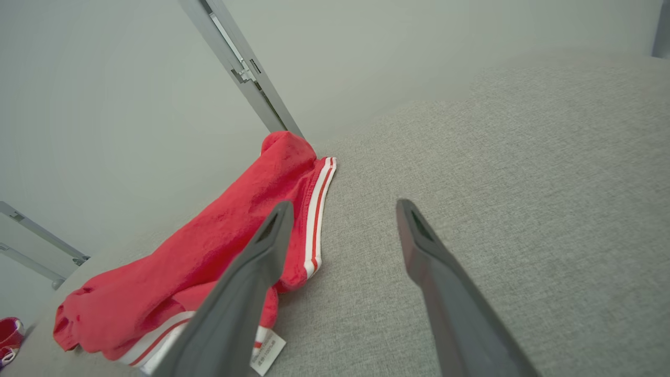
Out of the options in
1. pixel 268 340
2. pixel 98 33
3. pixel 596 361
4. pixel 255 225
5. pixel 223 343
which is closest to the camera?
pixel 223 343

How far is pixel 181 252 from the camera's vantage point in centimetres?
20.9

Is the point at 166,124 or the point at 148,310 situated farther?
the point at 166,124

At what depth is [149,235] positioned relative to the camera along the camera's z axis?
1.474 feet

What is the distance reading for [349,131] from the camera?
0.42 meters

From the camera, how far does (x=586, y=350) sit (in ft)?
0.39

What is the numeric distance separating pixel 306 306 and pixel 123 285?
149 millimetres

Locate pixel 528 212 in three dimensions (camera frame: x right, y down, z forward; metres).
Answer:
(0.136, 0.018, 0.179)

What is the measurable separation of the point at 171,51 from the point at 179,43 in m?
0.03

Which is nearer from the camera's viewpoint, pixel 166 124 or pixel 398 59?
pixel 398 59

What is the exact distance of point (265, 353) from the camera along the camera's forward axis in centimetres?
18.7

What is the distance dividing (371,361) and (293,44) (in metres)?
0.62

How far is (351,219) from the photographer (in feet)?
0.81

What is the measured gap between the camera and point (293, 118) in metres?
0.69

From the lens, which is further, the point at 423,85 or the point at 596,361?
the point at 423,85

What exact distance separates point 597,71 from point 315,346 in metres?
0.39

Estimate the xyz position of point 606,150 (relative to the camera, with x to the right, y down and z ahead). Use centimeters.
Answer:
(20.5, -2.7, 18.7)

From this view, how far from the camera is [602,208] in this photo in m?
0.16

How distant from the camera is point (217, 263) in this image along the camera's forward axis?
215mm

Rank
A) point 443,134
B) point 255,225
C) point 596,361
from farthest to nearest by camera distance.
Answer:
point 443,134 > point 255,225 > point 596,361

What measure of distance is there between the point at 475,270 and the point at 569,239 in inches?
2.34

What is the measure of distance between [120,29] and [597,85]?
84.0 centimetres

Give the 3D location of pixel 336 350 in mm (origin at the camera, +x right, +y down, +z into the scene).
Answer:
(1, 108, 168)
